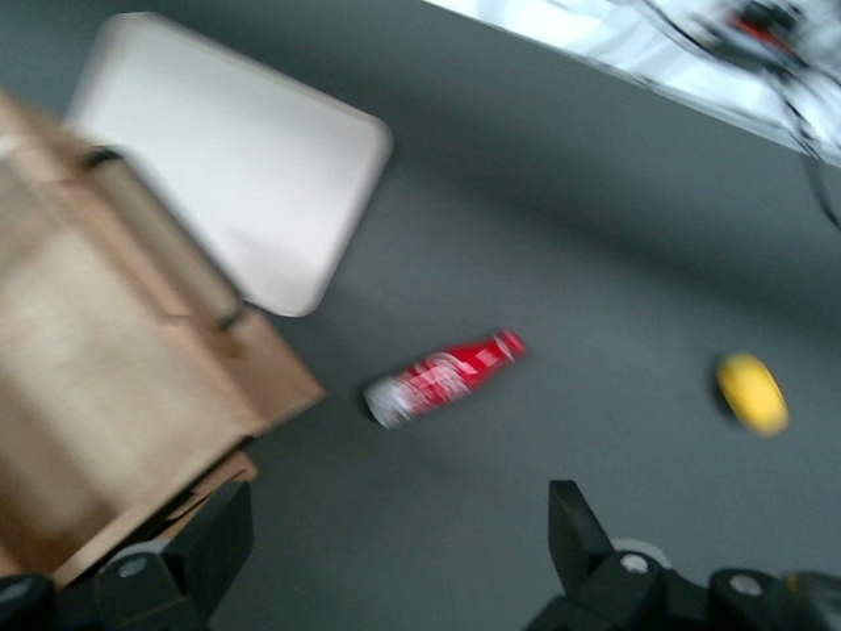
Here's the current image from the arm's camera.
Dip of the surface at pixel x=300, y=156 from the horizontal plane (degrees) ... 1 deg
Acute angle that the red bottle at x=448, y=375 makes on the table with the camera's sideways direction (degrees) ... 27 deg
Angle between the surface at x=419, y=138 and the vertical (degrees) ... 90 deg
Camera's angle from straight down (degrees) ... 3 deg
